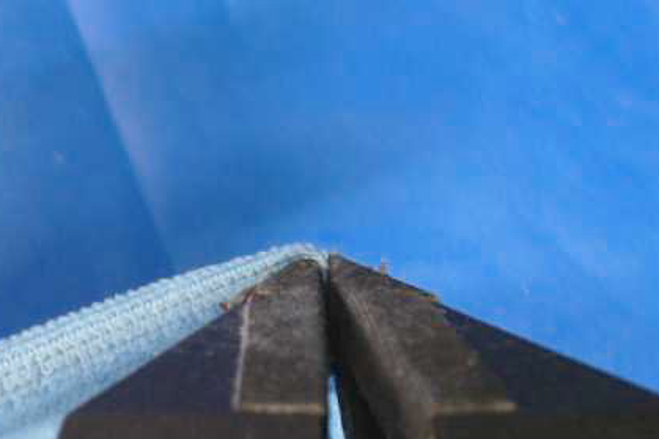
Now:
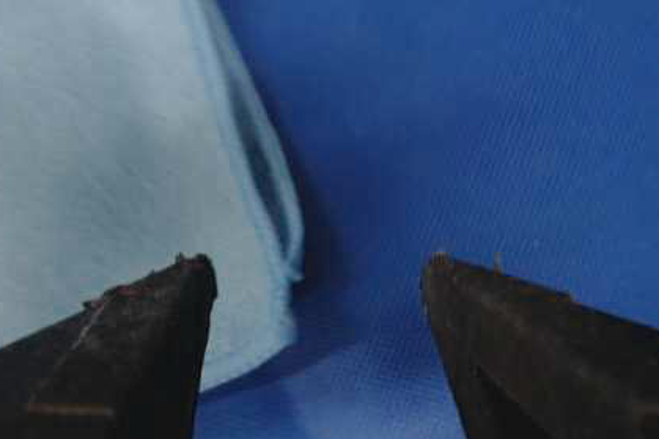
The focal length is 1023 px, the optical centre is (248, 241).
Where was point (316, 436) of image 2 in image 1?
out of view
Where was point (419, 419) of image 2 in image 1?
out of view
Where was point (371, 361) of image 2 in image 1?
out of view
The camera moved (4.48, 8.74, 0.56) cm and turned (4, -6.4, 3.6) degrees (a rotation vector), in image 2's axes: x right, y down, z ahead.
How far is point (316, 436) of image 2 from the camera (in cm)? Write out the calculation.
In image 1: out of view, so can't triangulate
Estimated depth ≈ 23.3 cm
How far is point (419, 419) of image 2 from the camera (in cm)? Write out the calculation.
In image 1: out of view, so can't triangulate
Estimated depth ≈ 23.5 cm
